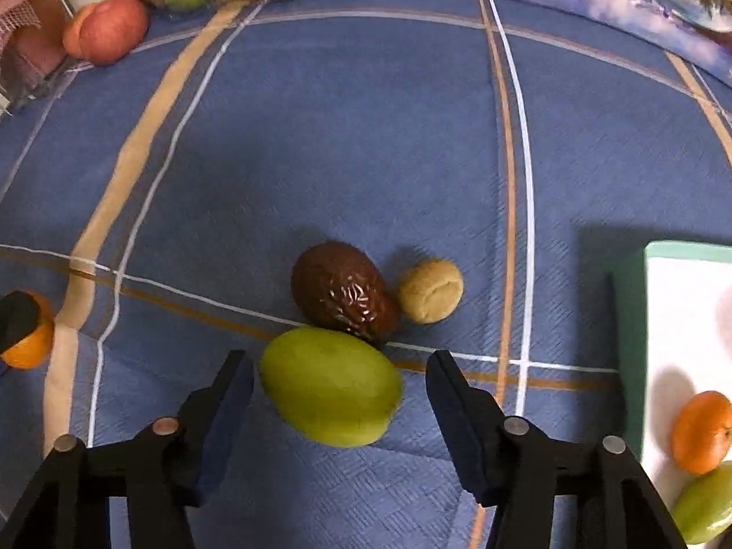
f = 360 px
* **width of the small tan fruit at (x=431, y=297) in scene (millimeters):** 26
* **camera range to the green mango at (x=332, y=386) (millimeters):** 104
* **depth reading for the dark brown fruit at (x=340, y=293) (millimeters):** 122
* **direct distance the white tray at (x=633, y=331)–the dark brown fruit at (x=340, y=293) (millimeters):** 122
